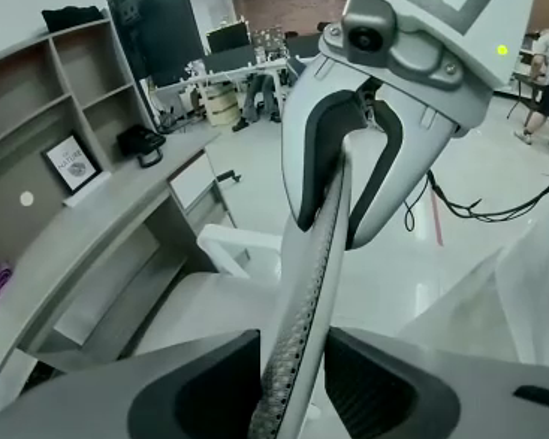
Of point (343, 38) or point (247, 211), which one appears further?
point (247, 211)

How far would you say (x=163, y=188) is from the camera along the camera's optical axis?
0.70 meters

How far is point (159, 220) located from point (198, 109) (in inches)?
142.74

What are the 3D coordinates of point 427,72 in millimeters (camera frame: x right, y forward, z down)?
(77, 88, -77)

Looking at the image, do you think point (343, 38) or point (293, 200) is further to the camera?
point (293, 200)

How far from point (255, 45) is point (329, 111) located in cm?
299.0

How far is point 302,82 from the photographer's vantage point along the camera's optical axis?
126 mm

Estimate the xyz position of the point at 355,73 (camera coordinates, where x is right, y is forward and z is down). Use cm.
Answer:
(4.6, 11.3, -8.6)

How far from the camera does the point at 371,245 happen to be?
116.0 cm

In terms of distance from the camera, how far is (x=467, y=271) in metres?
0.89

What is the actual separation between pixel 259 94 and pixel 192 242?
2874 millimetres

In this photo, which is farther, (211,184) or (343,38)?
(211,184)

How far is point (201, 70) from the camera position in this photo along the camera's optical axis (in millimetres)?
2793

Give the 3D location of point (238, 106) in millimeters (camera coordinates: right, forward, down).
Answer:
(-596, 3388, -1805)

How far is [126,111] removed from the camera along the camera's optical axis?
87.4cm

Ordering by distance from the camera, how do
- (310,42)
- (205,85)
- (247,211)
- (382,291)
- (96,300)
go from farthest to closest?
(205,85)
(310,42)
(247,211)
(382,291)
(96,300)

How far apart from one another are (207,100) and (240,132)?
2.788 feet

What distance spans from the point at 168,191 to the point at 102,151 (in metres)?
0.34

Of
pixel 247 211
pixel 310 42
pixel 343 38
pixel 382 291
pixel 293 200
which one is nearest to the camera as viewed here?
pixel 343 38

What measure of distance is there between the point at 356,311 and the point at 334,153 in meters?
0.95

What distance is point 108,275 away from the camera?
2.713ft

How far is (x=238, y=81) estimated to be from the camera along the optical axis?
318.0 centimetres

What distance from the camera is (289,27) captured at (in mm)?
4280
